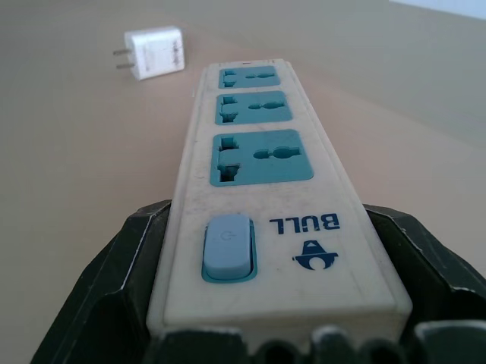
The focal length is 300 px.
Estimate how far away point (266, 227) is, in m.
0.077
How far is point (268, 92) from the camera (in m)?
0.144
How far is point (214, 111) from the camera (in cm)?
13.1
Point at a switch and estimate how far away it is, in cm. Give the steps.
Pixel: (228, 246)
Edges: (228, 214), (228, 282)
Size in pixels = 282 − 214 = 68 px
Actual size ≈ 1.7 cm
Depth = focal length × actual size ÷ size in pixels = 300 × 1.7 ÷ 68 = 7.5 cm
